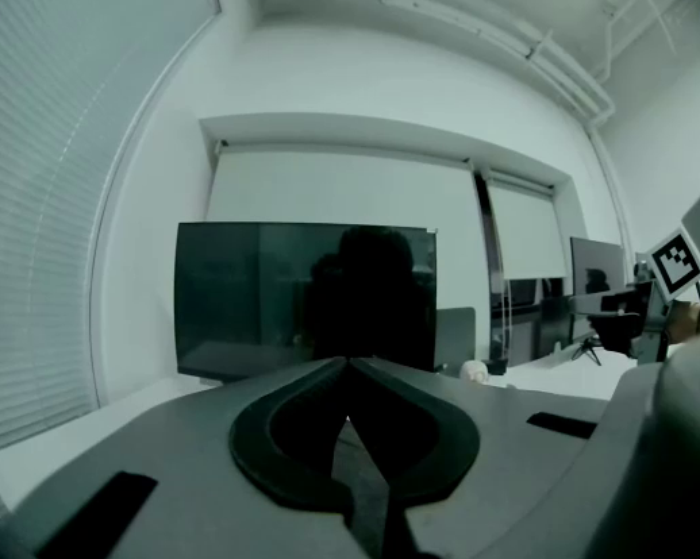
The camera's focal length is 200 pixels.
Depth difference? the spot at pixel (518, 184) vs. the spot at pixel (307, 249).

0.58 m

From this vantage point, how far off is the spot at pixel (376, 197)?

0.81 m

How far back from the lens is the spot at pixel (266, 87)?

0.63 m

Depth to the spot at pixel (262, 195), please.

0.75 m

